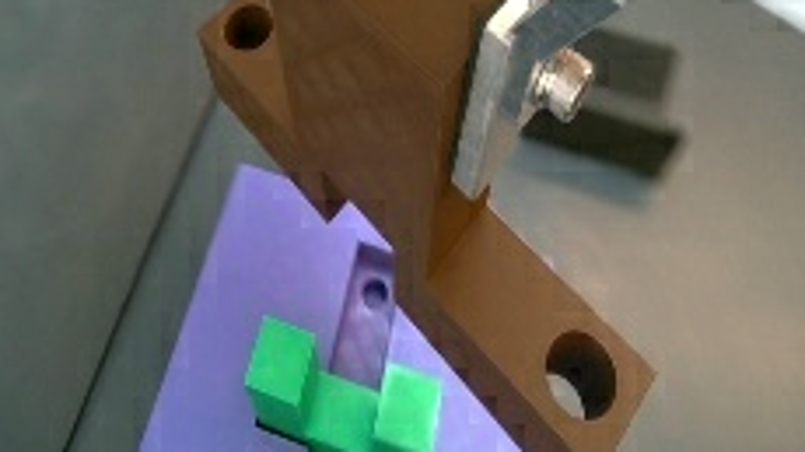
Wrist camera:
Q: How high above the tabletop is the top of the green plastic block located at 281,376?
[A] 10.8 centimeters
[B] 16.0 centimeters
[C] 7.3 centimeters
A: [A] 10.8 centimeters
